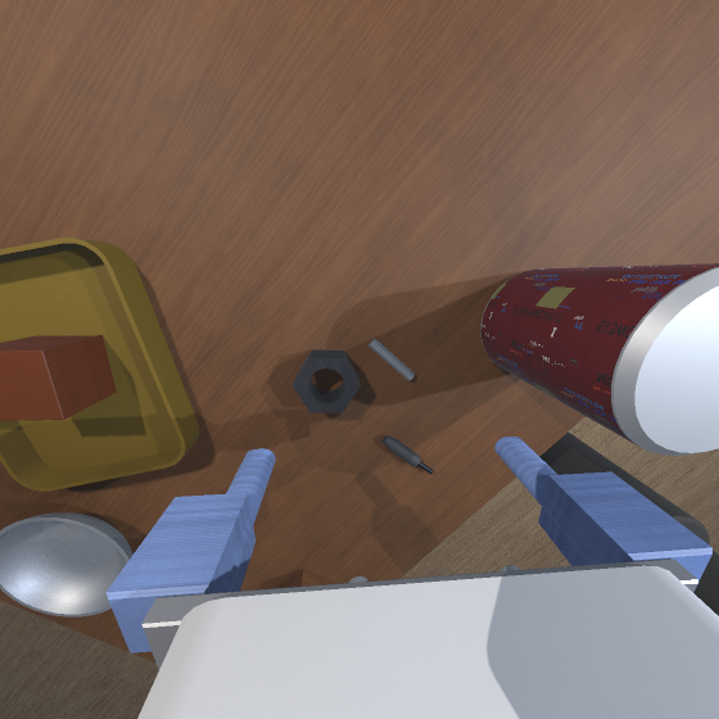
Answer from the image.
- Distance (the plug seen at 405,452, the can seen at 618,347): 15.1 centimetres
- distance camera to the can seen at 618,347: 10.2 centimetres
- the nut seen at 320,396 / the block seen at 53,376 distance: 14.5 centimetres
- the spot at pixel 127,718 z distance from camera: 131.4 centimetres
